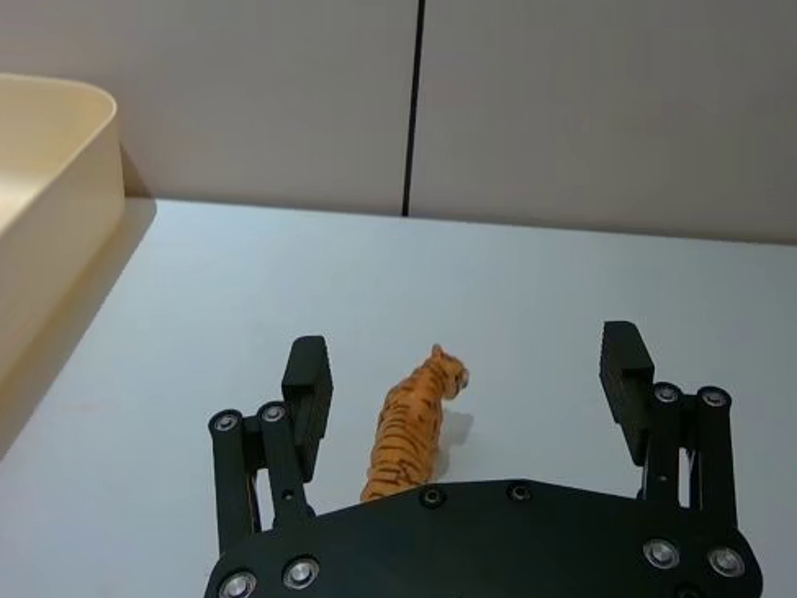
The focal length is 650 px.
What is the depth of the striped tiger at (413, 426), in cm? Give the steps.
Actual size ≈ 2.6 cm
Edges: (378, 415), (438, 435)
Size in the image = √((438 - 378)² + (435 - 415)²) = 63 px
Distance from the camera = focal length × actual size / size in the image = 650 × 2.6 / 63 = 26.8 cm
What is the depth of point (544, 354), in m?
0.37
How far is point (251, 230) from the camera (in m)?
0.43
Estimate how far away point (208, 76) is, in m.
0.41
